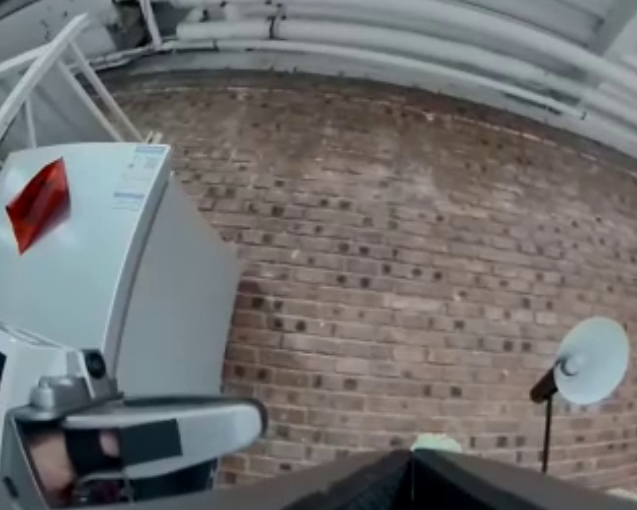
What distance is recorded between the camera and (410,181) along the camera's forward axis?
119.8 cm

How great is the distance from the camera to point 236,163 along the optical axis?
1311 millimetres

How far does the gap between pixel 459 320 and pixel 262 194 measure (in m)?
0.885

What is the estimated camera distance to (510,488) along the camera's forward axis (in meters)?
0.059

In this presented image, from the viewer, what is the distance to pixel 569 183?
114.2cm

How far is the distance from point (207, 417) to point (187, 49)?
2063 millimetres

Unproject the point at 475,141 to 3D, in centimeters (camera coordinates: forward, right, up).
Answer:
(126.0, 69.4, 55.1)

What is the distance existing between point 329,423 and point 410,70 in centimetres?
161.2

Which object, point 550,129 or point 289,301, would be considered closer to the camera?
point 289,301

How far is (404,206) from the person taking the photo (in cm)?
115.7

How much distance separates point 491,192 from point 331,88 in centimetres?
90.6

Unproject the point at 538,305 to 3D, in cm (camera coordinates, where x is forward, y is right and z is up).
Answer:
(95.4, 83.0, -18.5)

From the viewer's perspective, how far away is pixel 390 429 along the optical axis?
0.875 meters

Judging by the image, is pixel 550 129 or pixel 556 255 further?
pixel 550 129

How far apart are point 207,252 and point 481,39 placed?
152.4cm

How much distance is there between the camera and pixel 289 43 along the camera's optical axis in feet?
4.317

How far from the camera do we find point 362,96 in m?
1.402

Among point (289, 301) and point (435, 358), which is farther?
point (289, 301)

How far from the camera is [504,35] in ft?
3.274

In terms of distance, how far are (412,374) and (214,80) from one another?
1684 mm

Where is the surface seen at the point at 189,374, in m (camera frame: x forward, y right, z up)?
(0.752, -0.335, -0.288)
